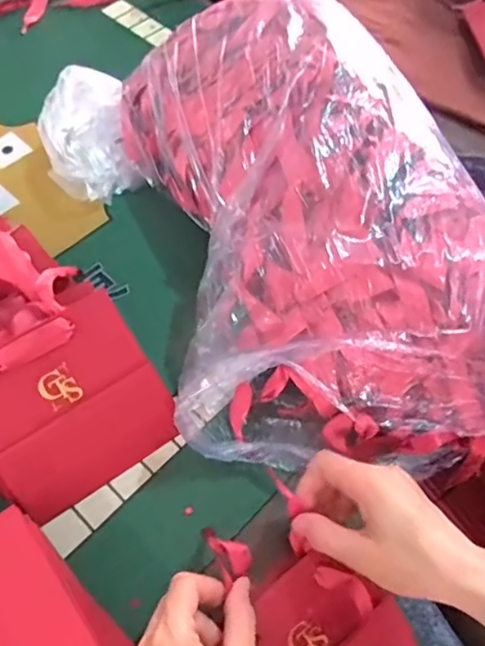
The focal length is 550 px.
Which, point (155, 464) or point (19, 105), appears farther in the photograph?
point (19, 105)

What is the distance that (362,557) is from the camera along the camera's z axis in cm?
34.7

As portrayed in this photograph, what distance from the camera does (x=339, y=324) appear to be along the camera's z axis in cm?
44.2

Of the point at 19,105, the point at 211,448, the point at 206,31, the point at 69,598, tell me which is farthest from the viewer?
the point at 19,105

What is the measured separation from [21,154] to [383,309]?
0.46 metres

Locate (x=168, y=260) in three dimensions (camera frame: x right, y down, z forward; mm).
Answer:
(-75, -64, 572)

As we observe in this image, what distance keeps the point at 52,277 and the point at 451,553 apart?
0.35 metres

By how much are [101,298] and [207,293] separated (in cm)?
8.5

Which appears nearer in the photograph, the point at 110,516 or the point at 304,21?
the point at 110,516

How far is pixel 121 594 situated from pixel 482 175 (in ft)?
1.78

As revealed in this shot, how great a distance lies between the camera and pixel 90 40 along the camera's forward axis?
29.62 inches

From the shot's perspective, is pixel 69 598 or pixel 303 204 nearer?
pixel 69 598

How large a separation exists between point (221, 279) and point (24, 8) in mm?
574

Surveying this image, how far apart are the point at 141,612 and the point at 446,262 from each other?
0.35m

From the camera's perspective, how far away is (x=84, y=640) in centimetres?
36.0

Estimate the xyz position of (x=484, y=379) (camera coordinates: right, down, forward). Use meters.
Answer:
(0.197, 0.046, 0.442)

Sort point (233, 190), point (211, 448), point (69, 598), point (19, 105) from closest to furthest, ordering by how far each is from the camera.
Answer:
point (69, 598) < point (211, 448) < point (233, 190) < point (19, 105)

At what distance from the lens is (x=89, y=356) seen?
17.58 inches

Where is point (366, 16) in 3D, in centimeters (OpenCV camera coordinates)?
(17.7, -43.4, 78.2)

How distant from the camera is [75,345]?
442mm

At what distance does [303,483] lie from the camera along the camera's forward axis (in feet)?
1.28

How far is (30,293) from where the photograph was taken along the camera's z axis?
459 millimetres

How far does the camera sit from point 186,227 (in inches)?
22.95
